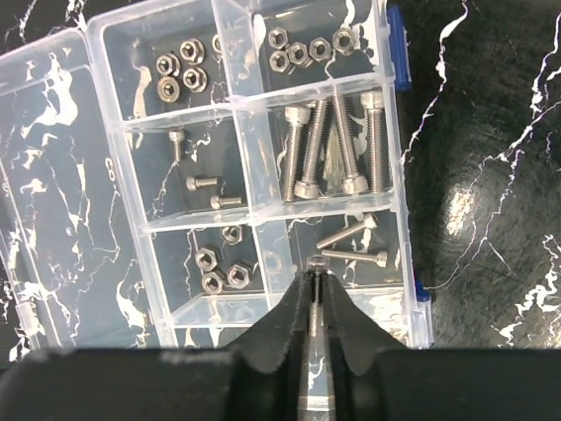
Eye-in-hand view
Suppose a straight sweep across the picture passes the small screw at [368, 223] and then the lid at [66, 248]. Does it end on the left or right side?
left
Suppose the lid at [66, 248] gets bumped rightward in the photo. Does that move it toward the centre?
yes
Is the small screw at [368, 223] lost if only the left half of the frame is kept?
yes
